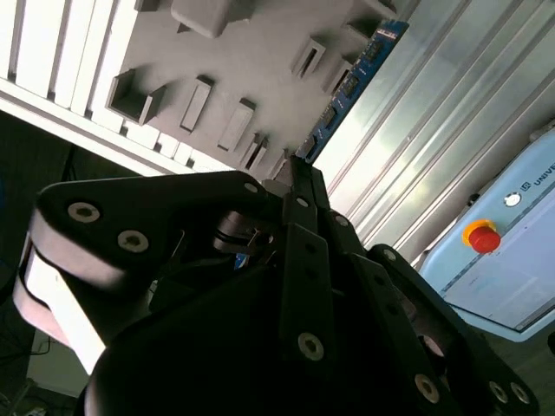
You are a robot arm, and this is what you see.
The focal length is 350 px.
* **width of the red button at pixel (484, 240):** 1.1 inches
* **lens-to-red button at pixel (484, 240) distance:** 14.4 inches
